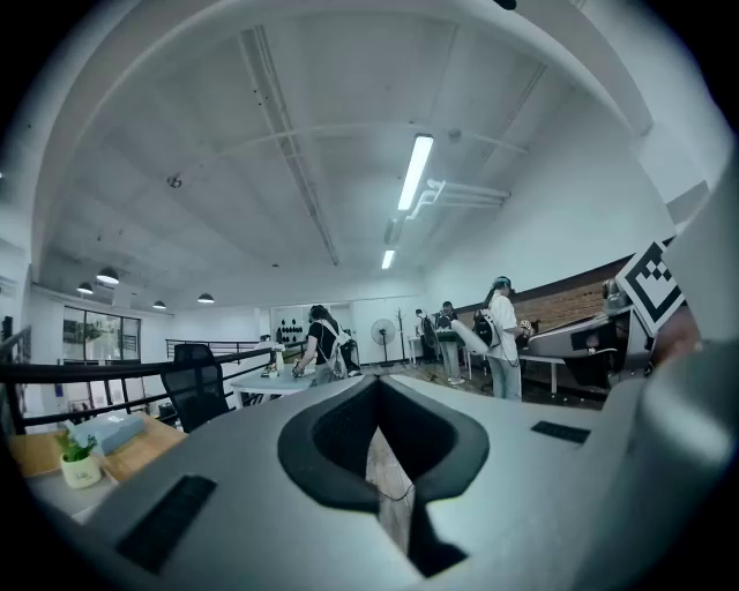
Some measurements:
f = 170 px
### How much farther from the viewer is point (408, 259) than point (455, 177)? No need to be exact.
3.0 m

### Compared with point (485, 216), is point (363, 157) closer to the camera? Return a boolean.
true

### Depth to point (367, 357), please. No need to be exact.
5.3 m

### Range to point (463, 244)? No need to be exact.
3.5 m

